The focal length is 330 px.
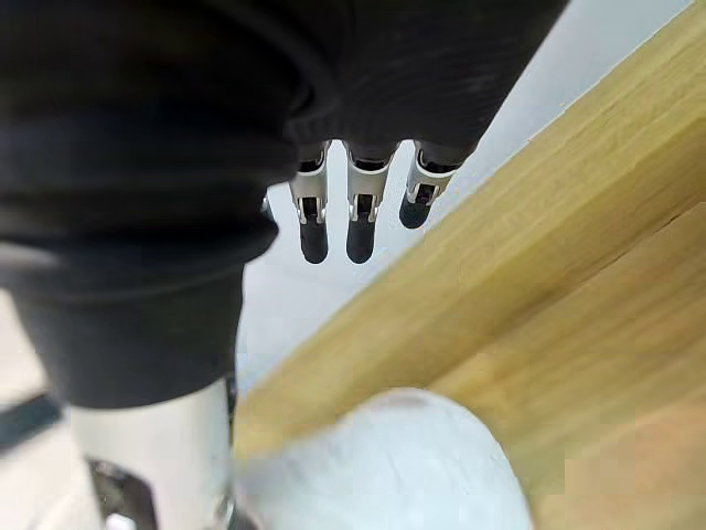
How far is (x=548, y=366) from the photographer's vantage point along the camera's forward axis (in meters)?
0.139

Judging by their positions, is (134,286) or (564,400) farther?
(564,400)

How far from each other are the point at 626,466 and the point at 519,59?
135 mm

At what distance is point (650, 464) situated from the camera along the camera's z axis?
10.8cm

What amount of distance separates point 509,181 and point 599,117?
43mm

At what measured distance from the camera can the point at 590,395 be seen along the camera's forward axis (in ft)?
0.412

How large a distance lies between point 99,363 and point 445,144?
3.17 inches

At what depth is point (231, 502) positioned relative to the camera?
7.4 centimetres

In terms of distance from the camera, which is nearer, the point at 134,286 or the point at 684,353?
the point at 134,286

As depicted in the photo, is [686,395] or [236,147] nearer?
[236,147]

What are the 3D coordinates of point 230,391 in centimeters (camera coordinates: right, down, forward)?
(-2.3, 2.4, 6.9)

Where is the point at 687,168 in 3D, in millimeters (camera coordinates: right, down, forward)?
(141, -44, 133)

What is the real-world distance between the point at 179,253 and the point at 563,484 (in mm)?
152

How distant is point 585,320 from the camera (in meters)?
0.136

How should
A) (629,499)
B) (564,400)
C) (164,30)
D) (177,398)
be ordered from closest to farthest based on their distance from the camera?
(164,30) → (177,398) → (629,499) → (564,400)

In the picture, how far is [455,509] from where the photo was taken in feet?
0.400

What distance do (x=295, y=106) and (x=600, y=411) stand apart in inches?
5.74

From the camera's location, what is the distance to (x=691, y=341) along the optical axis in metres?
0.113

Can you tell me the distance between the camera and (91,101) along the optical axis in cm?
3.7

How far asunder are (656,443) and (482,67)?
134mm

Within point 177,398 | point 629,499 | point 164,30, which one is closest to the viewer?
point 164,30

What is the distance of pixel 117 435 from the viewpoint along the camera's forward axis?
0.055m

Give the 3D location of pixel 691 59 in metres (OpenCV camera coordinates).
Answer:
(0.143, -0.089, 0.130)
